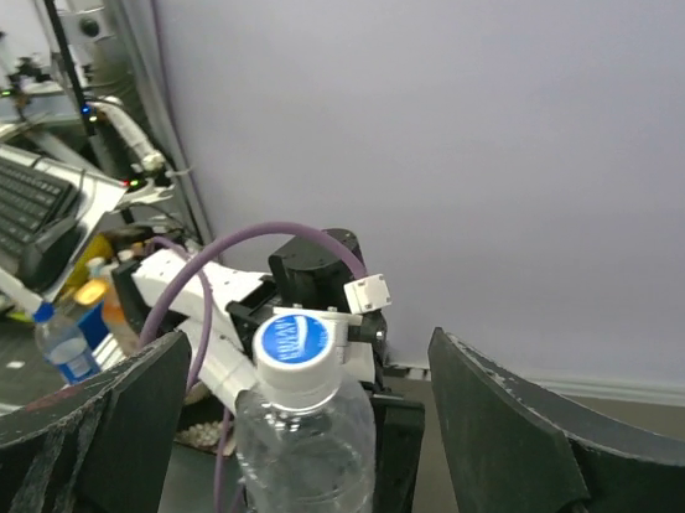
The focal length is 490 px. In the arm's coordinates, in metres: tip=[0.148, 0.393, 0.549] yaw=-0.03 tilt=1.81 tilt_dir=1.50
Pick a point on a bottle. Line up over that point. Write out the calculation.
Bottle: pixel (304, 430)
Where the gripper would land: (342, 497)
Error right in the picture: about -0.010 m
Error up in the picture: about 0.009 m
Picture right, in the arm's axes = (cos(yaw), sin(yaw)) = (cos(-0.03), sin(-0.03)) = (1.000, -0.030)
Picture up, in the arm's axes = (-sin(yaw), cos(yaw)) = (0.030, 1.000)
Move = error right * picture right + error up * picture up = -0.010 * (1.000, -0.030) + 0.009 * (0.030, 1.000) = (-0.010, 0.009) m
New position = tip + move = (0.148, 0.393) + (-0.010, 0.009) = (0.138, 0.402) m
Distance to move = sqrt((-0.010)^2 + 0.009^2) = 0.013 m
Already lined up (within 0.02 m)? 0.013 < 0.02, so yes
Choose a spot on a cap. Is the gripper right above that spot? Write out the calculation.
Cap: pixel (299, 372)
Where the gripper would land: (342, 497)
Error right in the picture: about -0.007 m
Error up in the picture: about 0.010 m
Picture right, in the arm's axes = (cos(yaw), sin(yaw)) = (cos(-0.03), sin(-0.03)) = (1.000, -0.030)
Picture up, in the arm's axes = (-sin(yaw), cos(yaw)) = (0.030, 1.000)
Move = error right * picture right + error up * picture up = -0.007 * (1.000, -0.030) + 0.010 * (0.030, 1.000) = (-0.007, 0.010) m
New position = tip + move = (0.148, 0.393) + (-0.007, 0.010) = (0.141, 0.403) m
Distance to move = sqrt((-0.007)^2 + 0.010^2) = 0.012 m
Lined up (within 0.02 m)? 0.012 < 0.02, so yes
